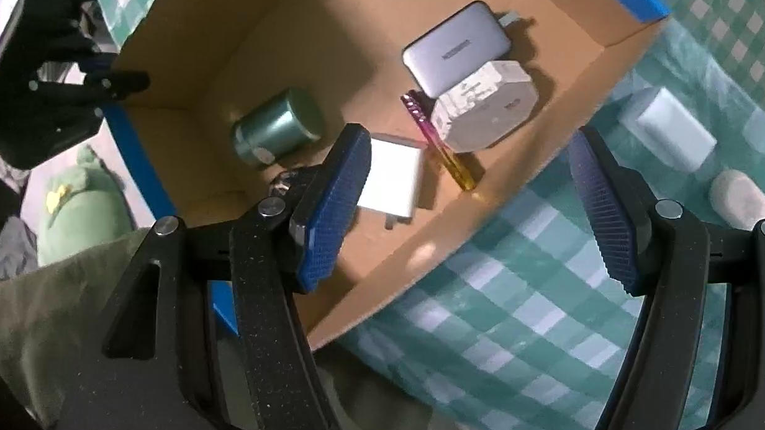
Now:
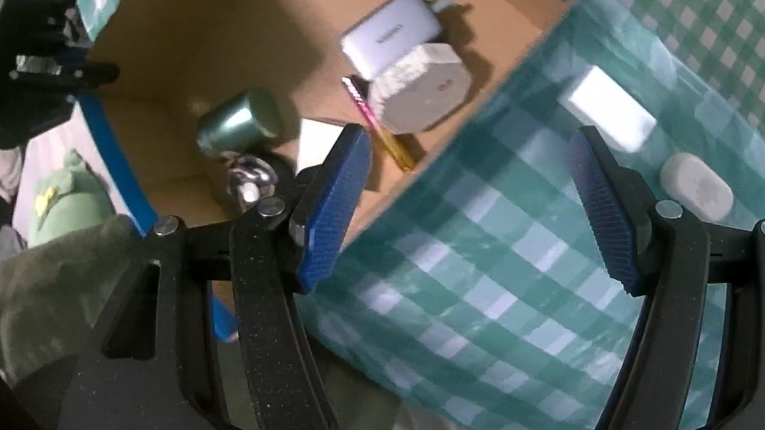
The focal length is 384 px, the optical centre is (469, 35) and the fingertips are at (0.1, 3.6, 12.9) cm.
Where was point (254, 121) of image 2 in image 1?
[296, 124]
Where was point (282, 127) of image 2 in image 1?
[325, 130]
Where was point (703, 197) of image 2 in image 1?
[749, 213]
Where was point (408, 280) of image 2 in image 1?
[458, 298]
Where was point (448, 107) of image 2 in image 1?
[512, 125]
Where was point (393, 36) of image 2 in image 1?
[460, 51]
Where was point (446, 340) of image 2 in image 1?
[491, 355]
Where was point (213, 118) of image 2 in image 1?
[250, 123]
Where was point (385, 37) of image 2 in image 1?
[451, 53]
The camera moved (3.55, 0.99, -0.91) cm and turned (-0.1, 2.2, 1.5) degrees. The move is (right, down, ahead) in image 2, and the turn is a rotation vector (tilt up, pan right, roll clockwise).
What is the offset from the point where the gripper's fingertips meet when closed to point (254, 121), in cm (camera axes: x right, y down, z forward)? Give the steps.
In image 1: (296, 124)
Lens distortion: too large to triangulate
Estimated depth ≈ 24.0 cm
Right of the camera ≈ -15.5 cm
Down from the camera ≈ 6.2 cm
Offset = (right, down, depth) - fingertips = (-15.5, 6.2, 24.0) - (0.1, 3.6, 12.9) = (-15.6, 2.6, 11.1) cm
If I closed now, would that point be between the fingertips? no
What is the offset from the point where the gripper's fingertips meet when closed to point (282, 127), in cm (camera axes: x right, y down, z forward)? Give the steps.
In image 1: (325, 130)
Lens distortion: too large to triangulate
Estimated depth ≈ 27.8 cm
Right of the camera ≈ -15.1 cm
Down from the camera ≈ 7.4 cm
Offset = (right, down, depth) - fingertips = (-15.1, 7.4, 27.8) - (0.1, 3.6, 12.9) = (-15.2, 3.8, 14.9) cm
If I closed now, would that point be between the fingertips? no
